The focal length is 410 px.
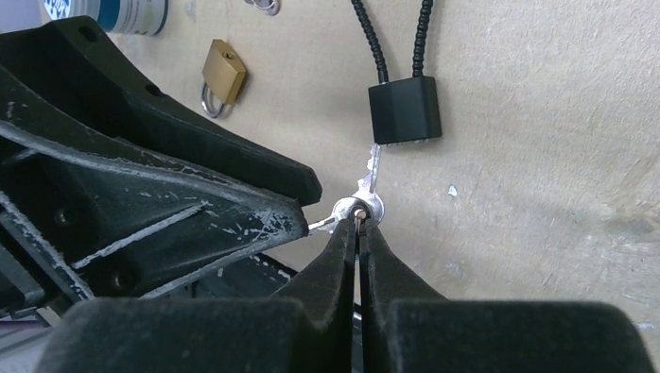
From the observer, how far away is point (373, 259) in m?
0.10

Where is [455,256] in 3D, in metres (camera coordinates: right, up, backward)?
(0.068, -0.038, -0.219)

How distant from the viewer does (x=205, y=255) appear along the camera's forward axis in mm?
155

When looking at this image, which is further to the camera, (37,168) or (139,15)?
(139,15)

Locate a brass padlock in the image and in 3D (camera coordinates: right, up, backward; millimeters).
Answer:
(220, 71), at (-78, 83, -301)

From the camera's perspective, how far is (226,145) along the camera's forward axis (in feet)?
0.54

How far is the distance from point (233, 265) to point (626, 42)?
1.038 ft

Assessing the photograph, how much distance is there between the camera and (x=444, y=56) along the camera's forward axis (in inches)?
7.85

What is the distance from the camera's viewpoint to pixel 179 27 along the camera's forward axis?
346mm

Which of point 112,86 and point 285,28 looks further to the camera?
point 285,28

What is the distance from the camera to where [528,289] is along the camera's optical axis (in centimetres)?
19.6

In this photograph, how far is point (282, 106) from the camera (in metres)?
0.28

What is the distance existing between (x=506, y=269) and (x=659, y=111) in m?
0.10

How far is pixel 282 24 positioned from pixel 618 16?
0.19 meters

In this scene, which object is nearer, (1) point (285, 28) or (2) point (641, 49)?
(2) point (641, 49)

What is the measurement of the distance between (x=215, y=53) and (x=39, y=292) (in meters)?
0.20

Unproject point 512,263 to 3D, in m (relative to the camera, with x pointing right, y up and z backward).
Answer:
(0.091, -0.039, -0.198)

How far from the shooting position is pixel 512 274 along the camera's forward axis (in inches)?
7.85

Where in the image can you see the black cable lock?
(407, 113)
